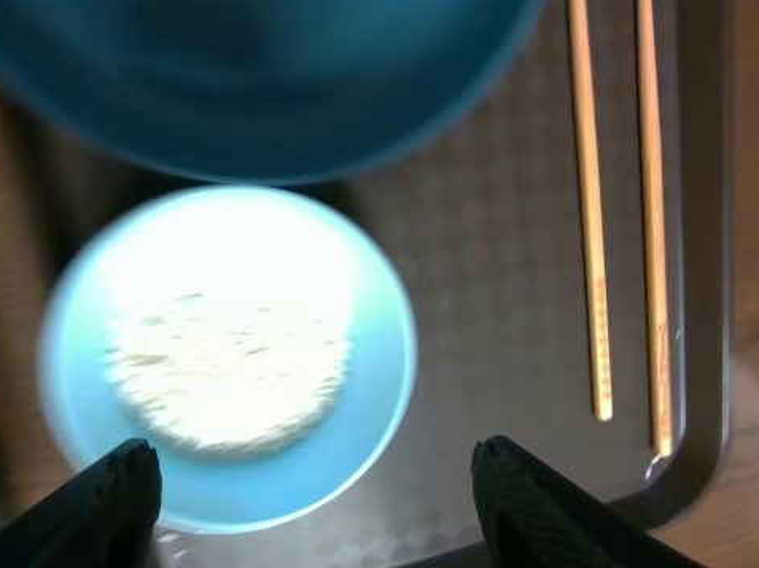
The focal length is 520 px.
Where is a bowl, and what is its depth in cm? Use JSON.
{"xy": [236, 242], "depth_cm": 19.3}
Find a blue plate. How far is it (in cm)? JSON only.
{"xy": [264, 89], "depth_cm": 19.7}
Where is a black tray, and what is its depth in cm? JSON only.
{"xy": [470, 210], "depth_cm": 22.7}
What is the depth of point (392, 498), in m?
0.245
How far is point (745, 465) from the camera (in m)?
0.287
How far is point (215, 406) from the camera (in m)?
0.205
